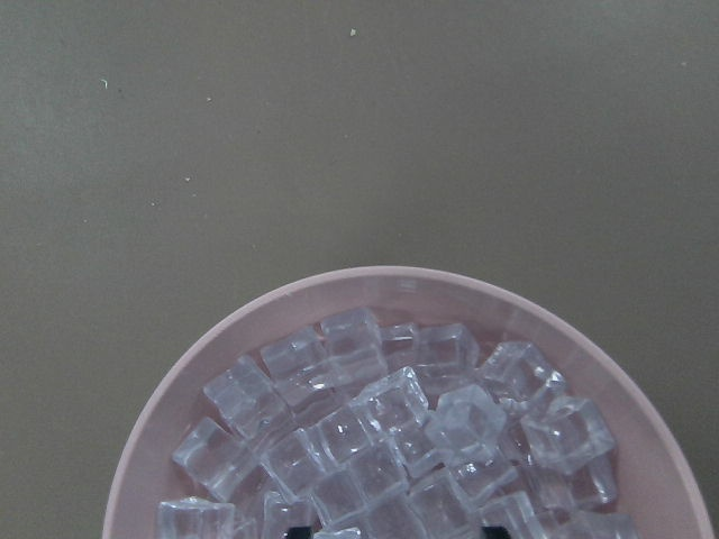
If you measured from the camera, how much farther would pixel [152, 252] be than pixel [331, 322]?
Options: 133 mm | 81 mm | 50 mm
81 mm
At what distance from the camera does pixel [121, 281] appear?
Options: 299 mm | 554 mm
299 mm
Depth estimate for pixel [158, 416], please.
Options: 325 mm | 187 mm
187 mm
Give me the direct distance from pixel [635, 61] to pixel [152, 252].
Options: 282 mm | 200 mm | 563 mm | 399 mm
282 mm
